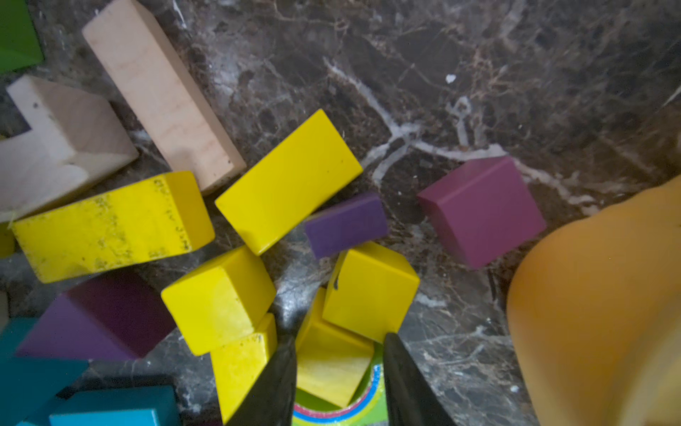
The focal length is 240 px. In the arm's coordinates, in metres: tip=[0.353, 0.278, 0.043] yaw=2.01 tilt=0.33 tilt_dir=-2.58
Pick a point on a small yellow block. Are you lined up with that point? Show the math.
Small yellow block: pixel (332, 372)
Going straight down, the gripper lands at: (340, 345)
Offset right in the picture: about -0.003 m
Offset up in the picture: about -0.012 m
Picture right, in the arm's axes = (cos(yaw), sin(yaw)) = (cos(2.01), sin(2.01)) = (-0.425, 0.905)
Picture up, in the arm's axes = (-sin(yaw), cos(yaw)) = (-0.905, -0.425)
Move = offset right * picture right + offset up * picture up = -0.003 * (-0.425, 0.905) + (-0.012) * (-0.905, -0.425) = (0.012, 0.002) m
Goal = tip + move = (0.353, 0.278) + (0.012, 0.002) = (0.365, 0.280) m
Length of the move = sqrt(0.012^2 + 0.002^2) = 0.012 m
Lined up (within 0.02 m)? 0.012 < 0.02, so yes
